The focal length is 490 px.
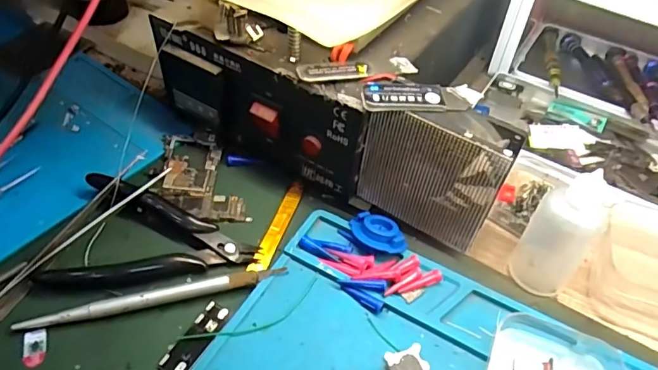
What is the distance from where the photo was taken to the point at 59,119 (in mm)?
358

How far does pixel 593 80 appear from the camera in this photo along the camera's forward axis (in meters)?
0.413

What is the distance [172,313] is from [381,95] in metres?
0.165

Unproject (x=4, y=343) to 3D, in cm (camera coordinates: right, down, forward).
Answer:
(-16.7, 8.1, 24.9)

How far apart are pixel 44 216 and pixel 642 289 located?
1.224 ft

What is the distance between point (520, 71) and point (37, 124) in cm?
39.0

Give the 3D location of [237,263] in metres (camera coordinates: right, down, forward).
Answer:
(-0.055, 0.047, 0.290)

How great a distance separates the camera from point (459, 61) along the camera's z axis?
39.9 centimetres

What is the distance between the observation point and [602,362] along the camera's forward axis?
250 millimetres

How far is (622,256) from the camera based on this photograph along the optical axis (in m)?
0.309

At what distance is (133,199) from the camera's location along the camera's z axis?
299 mm

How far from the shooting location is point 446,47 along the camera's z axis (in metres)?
0.355

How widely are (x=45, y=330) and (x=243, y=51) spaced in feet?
0.619

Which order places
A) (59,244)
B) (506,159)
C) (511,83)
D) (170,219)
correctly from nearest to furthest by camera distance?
(506,159) < (59,244) < (170,219) < (511,83)

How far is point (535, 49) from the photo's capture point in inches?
17.67

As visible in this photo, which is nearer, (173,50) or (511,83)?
(173,50)

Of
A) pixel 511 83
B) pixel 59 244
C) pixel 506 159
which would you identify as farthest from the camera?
pixel 511 83

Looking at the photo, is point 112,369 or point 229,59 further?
point 229,59

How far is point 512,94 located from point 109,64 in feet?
1.123

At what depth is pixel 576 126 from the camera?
38.6cm

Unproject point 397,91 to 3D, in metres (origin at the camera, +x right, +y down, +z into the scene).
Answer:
(0.037, -0.050, 0.259)

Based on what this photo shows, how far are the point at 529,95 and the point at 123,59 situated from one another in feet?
1.141

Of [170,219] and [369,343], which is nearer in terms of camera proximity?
[369,343]
